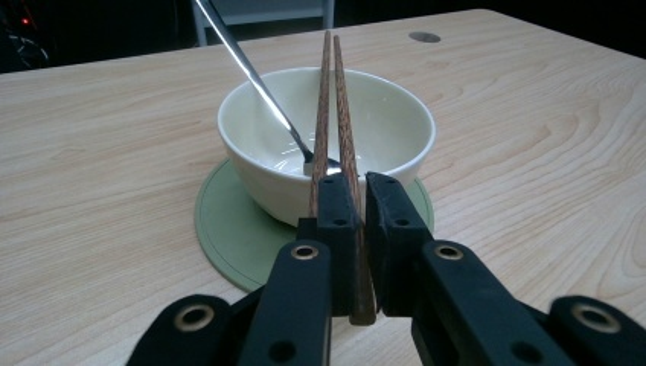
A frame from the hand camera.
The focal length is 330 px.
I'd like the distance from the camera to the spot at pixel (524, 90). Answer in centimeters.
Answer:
In camera coordinates, the spot at pixel (524, 90) has a depth of 39 cm.
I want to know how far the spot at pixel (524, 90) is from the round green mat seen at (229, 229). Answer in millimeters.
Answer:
As the crow flies, the spot at pixel (524, 90) to the round green mat seen at (229, 229) is 374 mm.
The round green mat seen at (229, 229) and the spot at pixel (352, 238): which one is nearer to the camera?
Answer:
Of the spot at pixel (352, 238) and the round green mat seen at (229, 229), the one nearer the lens is the spot at pixel (352, 238).
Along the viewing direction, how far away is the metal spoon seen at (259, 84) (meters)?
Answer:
In camera coordinates, the metal spoon seen at (259, 84) has a depth of 0.21 m.
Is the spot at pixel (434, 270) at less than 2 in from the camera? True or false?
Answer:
false
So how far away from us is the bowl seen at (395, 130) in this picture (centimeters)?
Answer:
Measured from the camera, the bowl seen at (395, 130) is 22 cm away.
